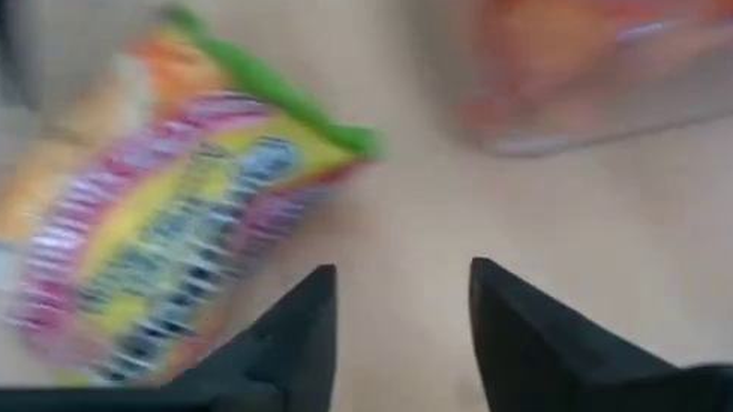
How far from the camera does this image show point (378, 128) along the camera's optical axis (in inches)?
8.31

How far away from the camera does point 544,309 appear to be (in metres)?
0.080

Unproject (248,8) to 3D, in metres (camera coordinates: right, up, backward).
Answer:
(-0.058, 0.096, -0.234)

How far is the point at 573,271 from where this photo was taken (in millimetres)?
189

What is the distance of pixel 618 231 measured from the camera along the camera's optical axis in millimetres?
197

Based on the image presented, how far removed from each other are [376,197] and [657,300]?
11.4 centimetres

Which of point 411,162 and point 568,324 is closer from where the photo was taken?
point 568,324

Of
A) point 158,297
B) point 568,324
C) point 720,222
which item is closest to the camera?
point 568,324

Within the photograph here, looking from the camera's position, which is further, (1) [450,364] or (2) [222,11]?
(2) [222,11]

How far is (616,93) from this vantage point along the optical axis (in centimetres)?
22.4

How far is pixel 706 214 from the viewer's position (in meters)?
0.202

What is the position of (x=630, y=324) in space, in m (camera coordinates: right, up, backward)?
(0.098, -0.044, -0.182)

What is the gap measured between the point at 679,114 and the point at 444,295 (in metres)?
0.140

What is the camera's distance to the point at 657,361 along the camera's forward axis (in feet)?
0.212

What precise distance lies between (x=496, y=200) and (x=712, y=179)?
95 millimetres

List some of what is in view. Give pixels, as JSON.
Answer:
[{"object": "packet", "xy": [158, 200]}]

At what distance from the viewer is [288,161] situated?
16.6cm

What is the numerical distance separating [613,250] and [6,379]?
0.233 m
